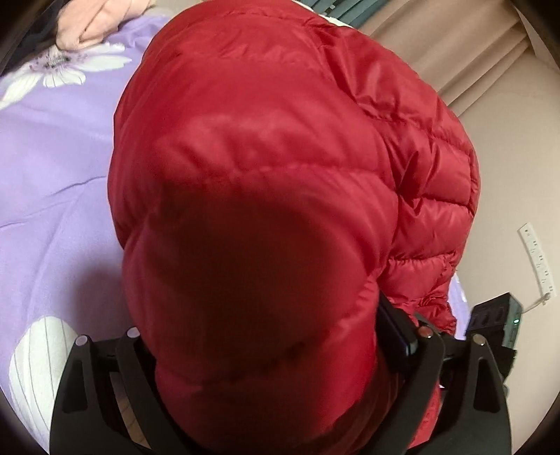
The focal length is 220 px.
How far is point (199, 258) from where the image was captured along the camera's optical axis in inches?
1.92

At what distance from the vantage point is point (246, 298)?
0.159ft

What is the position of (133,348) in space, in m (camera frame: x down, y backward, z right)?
(0.046, -0.060, -0.057)

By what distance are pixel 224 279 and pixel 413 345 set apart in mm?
78

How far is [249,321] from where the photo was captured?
0.049 m

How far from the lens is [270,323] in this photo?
0.049m

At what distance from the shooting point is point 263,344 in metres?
0.049

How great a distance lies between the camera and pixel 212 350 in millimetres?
49

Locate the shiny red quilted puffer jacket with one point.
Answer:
(290, 182)

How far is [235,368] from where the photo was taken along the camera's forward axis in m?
0.049

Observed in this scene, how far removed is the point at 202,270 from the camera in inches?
1.93

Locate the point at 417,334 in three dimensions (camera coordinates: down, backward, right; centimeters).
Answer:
(4.5, -7.2, 5.9)

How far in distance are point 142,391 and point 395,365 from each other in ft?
0.320

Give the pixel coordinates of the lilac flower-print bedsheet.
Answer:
[52, 168]

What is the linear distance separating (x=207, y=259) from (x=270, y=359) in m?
0.030
